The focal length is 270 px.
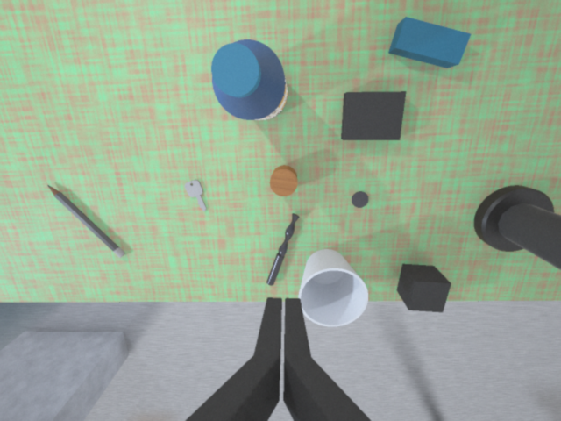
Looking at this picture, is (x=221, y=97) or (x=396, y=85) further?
(x=396, y=85)

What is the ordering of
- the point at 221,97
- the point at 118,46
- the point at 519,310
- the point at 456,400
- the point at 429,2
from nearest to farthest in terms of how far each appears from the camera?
the point at 221,97 < the point at 429,2 < the point at 118,46 < the point at 519,310 < the point at 456,400

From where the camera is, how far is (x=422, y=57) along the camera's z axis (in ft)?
1.00

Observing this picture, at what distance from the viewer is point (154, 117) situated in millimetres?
353

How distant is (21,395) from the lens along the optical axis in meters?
1.22

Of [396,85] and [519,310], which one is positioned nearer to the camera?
[396,85]

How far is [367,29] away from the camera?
311 millimetres

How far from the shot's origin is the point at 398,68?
0.32 meters

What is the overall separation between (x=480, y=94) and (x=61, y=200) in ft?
1.87

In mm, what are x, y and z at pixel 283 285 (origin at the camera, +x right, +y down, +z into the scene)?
(5, 118, 426)

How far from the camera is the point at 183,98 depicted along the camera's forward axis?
34.4 centimetres

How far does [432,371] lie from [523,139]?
5.593 feet

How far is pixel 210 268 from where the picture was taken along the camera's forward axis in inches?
16.61

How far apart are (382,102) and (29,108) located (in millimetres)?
450

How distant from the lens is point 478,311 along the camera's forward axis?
1432 millimetres

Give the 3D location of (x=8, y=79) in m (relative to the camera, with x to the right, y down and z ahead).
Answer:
(-0.347, -0.167, 0.345)

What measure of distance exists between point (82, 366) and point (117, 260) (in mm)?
1376
